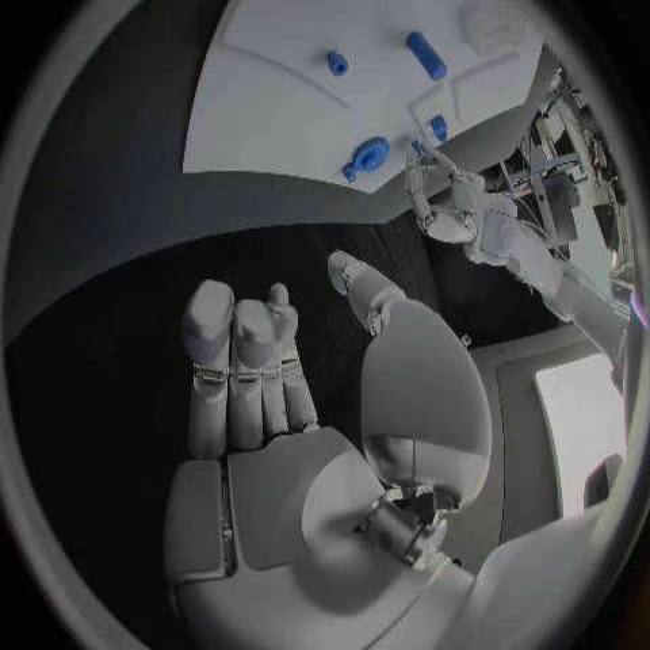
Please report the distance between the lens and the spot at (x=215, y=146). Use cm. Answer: 12.5 centimetres.
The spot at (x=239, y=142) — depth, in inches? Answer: 5.3 inches.
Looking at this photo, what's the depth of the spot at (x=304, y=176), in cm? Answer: 24.2 centimetres.
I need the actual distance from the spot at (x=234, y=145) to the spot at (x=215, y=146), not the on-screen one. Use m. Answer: 0.020 metres.
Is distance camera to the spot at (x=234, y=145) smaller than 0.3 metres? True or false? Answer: True.
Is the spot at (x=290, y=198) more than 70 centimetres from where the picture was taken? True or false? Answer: False.
